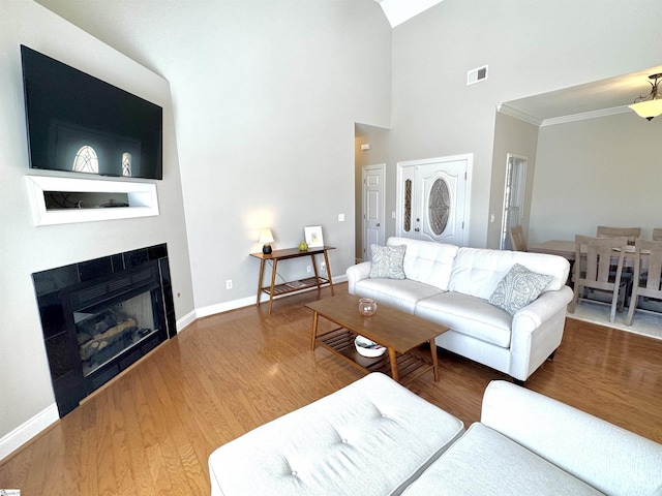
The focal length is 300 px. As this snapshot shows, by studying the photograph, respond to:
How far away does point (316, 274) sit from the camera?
4680 millimetres

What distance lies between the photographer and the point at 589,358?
2.68m

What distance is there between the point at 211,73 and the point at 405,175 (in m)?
3.35

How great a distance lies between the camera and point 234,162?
3736 mm

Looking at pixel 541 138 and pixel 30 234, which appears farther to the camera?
pixel 541 138

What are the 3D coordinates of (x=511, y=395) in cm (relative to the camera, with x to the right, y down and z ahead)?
(75, 61, 124)

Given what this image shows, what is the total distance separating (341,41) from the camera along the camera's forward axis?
4520 mm

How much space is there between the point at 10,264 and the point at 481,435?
105 inches

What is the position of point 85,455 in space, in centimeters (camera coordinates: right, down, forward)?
(-144, 121, 175)

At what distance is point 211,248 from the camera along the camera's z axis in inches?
146

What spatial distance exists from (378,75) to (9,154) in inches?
191

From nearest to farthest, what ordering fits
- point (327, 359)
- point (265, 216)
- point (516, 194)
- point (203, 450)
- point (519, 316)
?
point (203, 450), point (519, 316), point (327, 359), point (265, 216), point (516, 194)

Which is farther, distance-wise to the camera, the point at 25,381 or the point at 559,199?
the point at 559,199

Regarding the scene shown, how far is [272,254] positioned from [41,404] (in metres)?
2.47

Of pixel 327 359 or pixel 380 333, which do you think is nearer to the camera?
pixel 380 333

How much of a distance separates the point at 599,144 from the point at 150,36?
6.20m

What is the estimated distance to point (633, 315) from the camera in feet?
11.3

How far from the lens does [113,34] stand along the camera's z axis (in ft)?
9.11

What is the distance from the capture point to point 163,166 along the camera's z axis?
311 cm

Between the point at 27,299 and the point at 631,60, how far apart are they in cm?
556

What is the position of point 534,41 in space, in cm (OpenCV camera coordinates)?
(246, -250, 363)

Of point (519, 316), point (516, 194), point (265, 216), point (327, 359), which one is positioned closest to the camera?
point (519, 316)

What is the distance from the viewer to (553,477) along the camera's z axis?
98 centimetres
